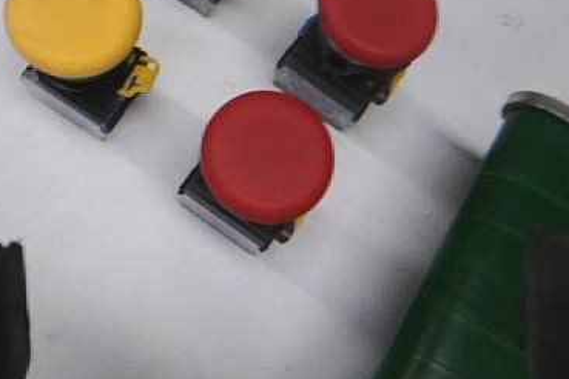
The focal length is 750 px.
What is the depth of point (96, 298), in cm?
26.4
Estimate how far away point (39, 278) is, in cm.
26.3
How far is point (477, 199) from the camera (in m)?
0.23
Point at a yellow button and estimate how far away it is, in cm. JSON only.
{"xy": [73, 3], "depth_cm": 21.7}
